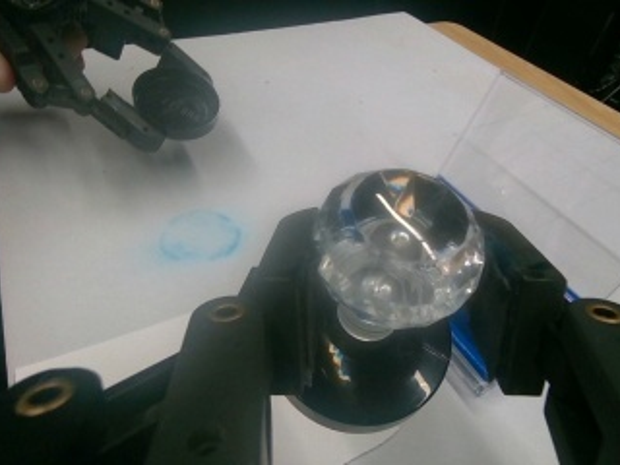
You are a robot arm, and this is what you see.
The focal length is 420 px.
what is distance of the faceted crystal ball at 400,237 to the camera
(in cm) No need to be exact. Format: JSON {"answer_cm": 8}
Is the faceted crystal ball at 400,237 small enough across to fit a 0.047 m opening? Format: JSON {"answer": true}
